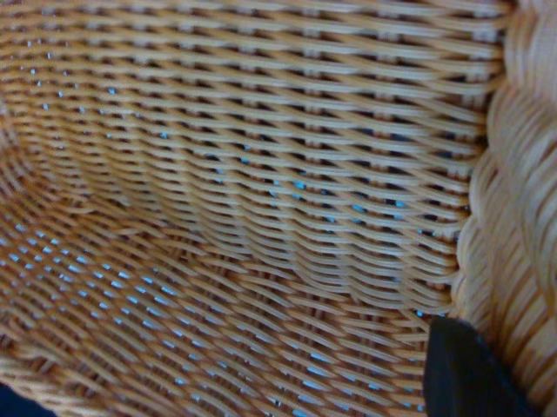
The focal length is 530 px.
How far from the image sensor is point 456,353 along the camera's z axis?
0.345 feet

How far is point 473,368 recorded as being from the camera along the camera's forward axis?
0.326ft

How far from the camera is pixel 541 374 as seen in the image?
3.58 inches

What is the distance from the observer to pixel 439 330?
116mm

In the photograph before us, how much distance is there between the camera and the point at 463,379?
0.097 m

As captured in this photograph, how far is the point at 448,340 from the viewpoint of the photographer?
11.0 cm
